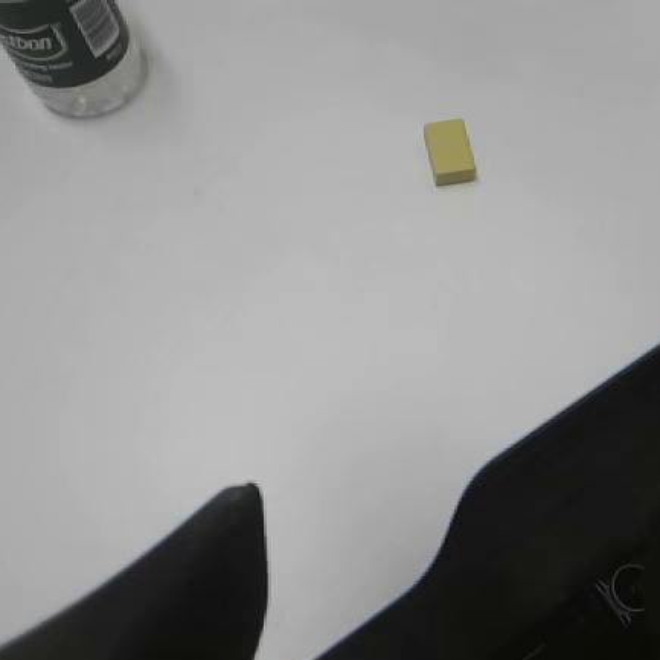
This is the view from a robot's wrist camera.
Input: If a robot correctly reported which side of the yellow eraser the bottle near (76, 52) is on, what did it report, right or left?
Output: Left.
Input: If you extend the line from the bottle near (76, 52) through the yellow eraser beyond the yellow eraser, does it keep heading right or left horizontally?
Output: Right.
